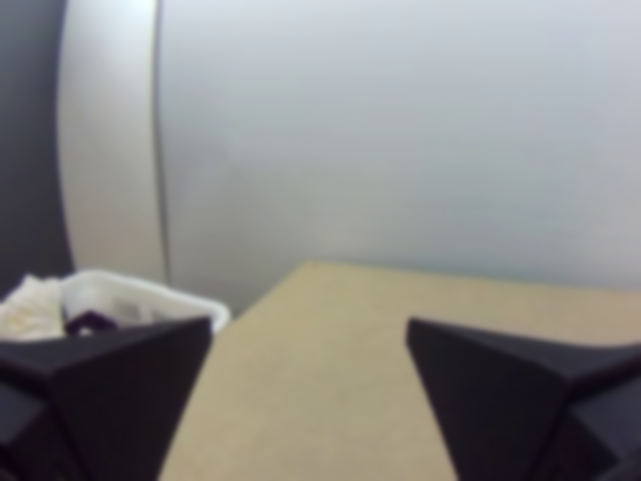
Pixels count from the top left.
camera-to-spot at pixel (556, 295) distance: 37.1 cm
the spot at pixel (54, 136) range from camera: 74.6 cm
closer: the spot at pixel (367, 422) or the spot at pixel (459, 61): the spot at pixel (367, 422)
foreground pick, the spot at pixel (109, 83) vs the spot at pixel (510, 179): the spot at pixel (510, 179)
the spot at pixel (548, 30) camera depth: 39.2 cm
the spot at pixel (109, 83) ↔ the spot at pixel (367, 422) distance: 85.6 cm
